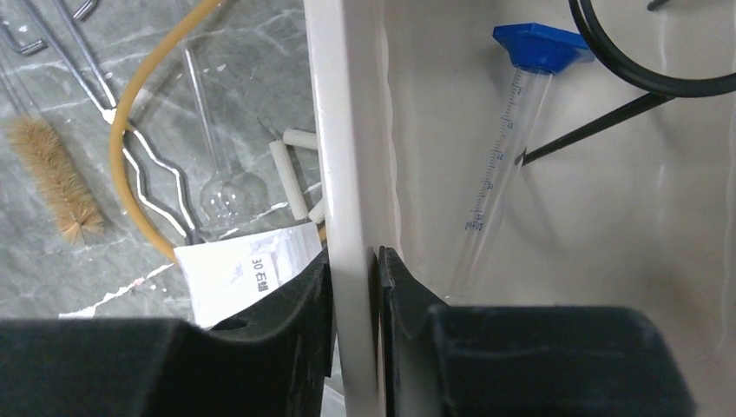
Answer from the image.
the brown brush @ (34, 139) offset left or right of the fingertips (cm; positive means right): -23.0
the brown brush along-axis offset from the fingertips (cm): 11.8
